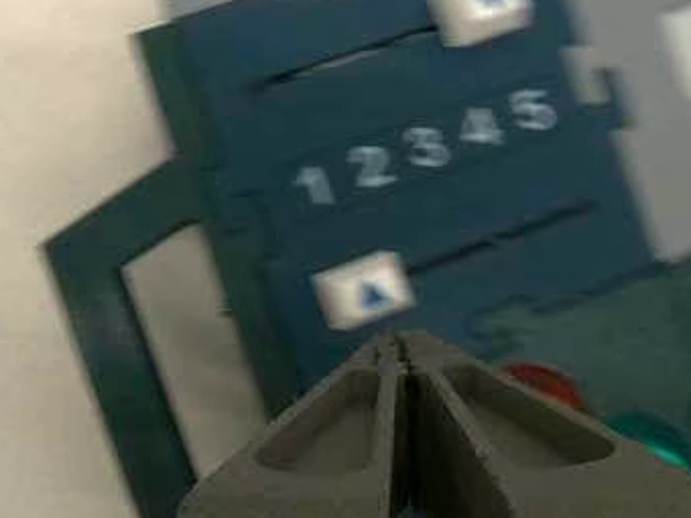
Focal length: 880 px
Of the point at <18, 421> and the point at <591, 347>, the point at <591, 347> is higher.
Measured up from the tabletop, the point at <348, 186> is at 8.9 cm.
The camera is 30.5 cm above the tabletop.
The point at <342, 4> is 8.9 cm above the tabletop.
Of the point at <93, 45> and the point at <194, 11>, the point at <93, 45> is lower.
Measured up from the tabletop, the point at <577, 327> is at 8.8 cm.
